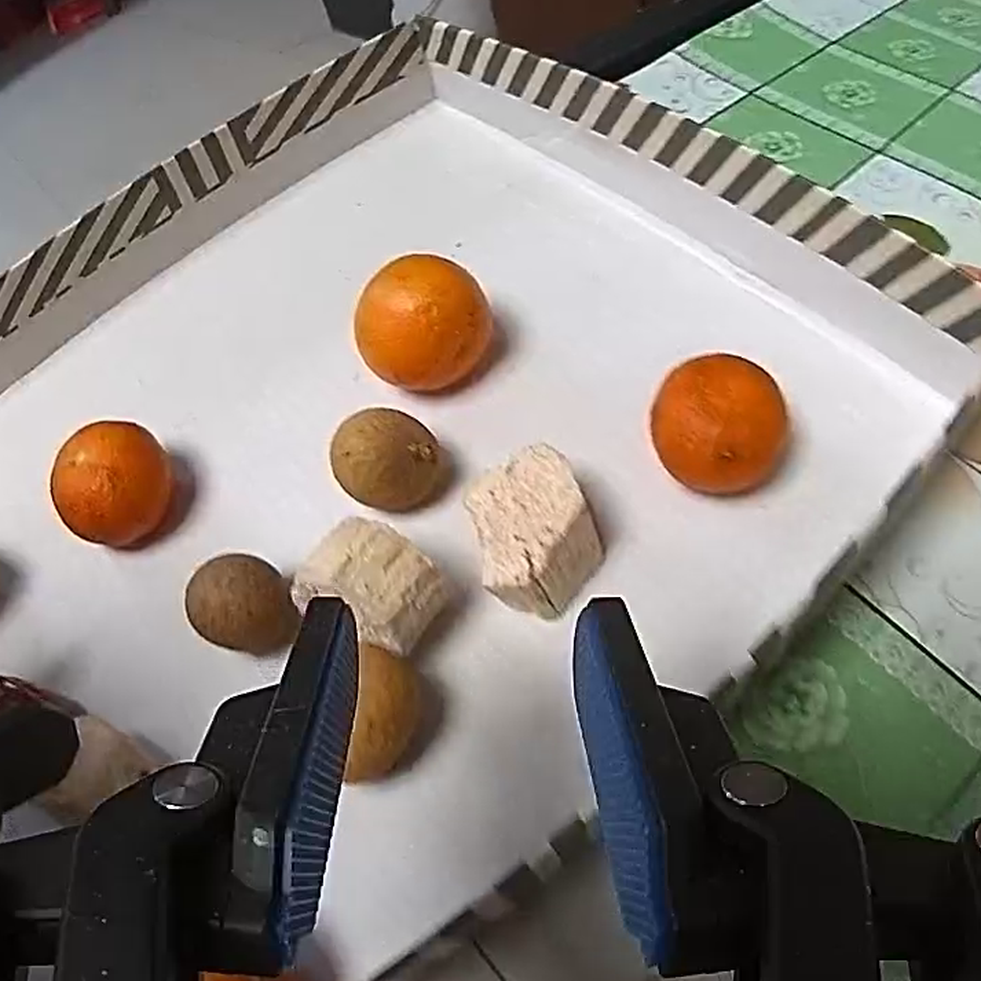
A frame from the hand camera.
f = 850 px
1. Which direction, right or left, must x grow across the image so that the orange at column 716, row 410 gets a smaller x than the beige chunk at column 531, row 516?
left
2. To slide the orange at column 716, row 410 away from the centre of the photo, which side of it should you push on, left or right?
left
